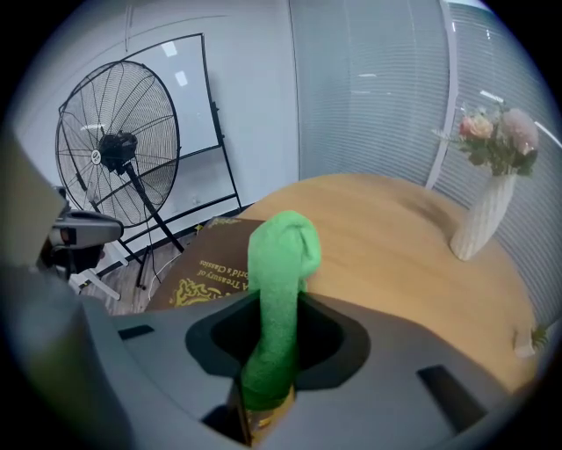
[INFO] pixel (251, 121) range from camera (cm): 109
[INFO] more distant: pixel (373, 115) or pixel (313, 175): pixel (313, 175)
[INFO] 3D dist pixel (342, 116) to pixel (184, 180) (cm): 143
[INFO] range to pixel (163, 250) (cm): 123
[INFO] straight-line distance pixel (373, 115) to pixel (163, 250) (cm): 221
